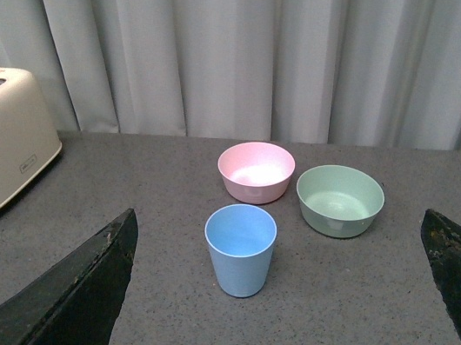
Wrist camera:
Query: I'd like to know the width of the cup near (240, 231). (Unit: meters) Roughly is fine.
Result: Looks like 0.06 m.
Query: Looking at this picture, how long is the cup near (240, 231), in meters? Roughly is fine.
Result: About 0.10 m, I think.
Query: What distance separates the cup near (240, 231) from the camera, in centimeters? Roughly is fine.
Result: It's roughly 41 cm from the lens.
